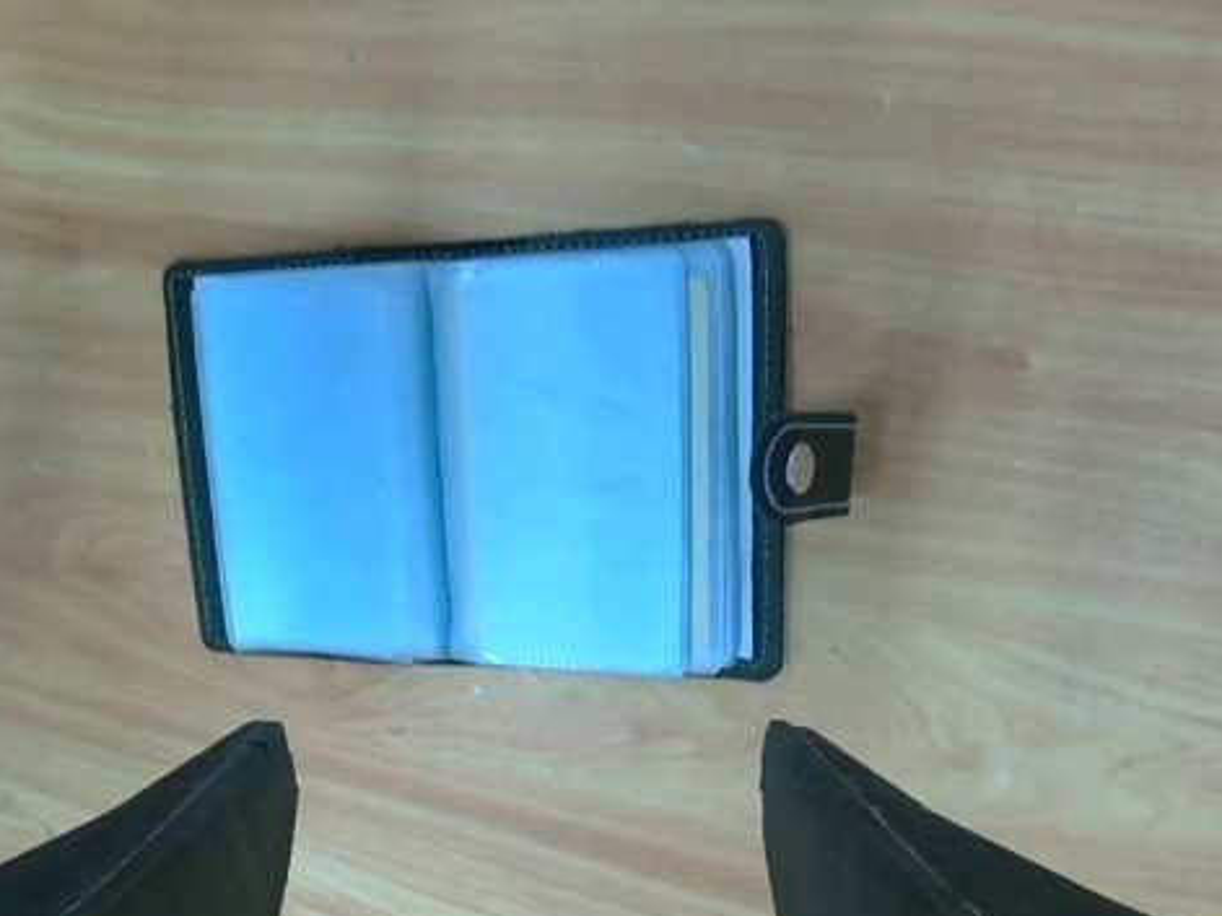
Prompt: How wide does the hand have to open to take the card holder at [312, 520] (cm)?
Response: Approximately 9.9 centimetres.

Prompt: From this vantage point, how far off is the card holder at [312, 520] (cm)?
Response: Approximately 28.2 centimetres.

